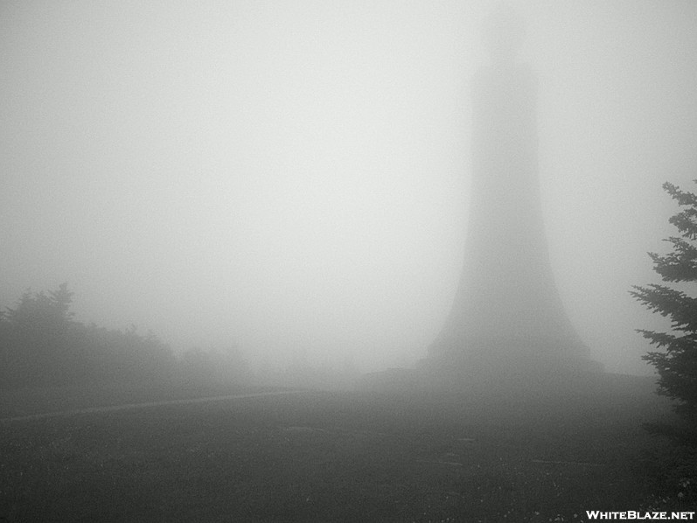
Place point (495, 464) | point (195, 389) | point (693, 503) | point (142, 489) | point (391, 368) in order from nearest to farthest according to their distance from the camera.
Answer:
point (693, 503)
point (142, 489)
point (495, 464)
point (195, 389)
point (391, 368)

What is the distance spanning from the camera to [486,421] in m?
17.9

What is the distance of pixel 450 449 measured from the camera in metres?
13.2

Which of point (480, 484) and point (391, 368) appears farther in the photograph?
point (391, 368)

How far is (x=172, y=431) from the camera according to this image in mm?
15027

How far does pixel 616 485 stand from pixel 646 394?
67.3ft

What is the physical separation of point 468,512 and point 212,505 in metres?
5.68

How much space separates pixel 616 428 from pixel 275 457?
13312 mm

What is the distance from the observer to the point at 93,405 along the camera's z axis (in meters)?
22.1

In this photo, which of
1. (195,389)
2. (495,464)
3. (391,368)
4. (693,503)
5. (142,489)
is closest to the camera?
(693,503)

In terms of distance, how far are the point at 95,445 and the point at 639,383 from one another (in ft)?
122

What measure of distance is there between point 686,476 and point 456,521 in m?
5.08

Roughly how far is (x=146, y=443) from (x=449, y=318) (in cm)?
3674

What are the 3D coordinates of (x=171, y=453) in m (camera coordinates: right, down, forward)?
(-5.62, 6.12, 12.25)

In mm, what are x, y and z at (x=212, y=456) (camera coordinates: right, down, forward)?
(-4209, 6016, 11883)

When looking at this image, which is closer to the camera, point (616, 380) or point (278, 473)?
point (278, 473)

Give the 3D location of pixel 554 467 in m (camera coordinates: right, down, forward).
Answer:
(6.05, 6.04, 11.26)

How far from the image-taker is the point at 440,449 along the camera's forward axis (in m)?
13.1

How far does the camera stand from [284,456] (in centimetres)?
1202

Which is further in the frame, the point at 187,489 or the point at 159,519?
the point at 187,489

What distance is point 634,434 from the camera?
1418 cm

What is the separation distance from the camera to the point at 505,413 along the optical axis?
19936mm

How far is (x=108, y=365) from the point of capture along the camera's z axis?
34020 mm
